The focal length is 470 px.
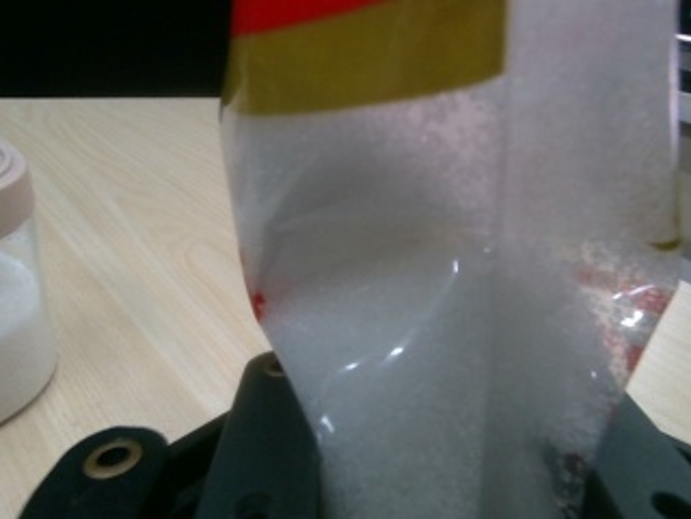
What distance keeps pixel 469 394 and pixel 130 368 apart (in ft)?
0.642

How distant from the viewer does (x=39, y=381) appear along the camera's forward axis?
0.191 m

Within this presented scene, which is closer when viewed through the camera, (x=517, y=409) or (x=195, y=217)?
(x=517, y=409)

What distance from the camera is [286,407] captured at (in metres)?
0.070

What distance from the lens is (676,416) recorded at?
0.253 metres

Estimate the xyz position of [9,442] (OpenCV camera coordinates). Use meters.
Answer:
(-0.124, 0.068, 0.174)

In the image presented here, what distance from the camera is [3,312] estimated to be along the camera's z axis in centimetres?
16.4

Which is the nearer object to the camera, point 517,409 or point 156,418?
point 517,409

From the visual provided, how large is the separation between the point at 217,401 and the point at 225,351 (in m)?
0.033

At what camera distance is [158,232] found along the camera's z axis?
327 mm

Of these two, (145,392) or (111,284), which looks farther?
(111,284)

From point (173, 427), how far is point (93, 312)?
9.0cm

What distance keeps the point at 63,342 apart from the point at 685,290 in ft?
1.507

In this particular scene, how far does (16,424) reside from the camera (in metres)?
0.181

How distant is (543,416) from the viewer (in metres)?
0.060

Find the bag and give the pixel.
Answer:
(437, 271)

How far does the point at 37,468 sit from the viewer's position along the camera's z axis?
0.168 metres

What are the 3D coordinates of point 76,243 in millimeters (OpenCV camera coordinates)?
(-170, -10, 298)
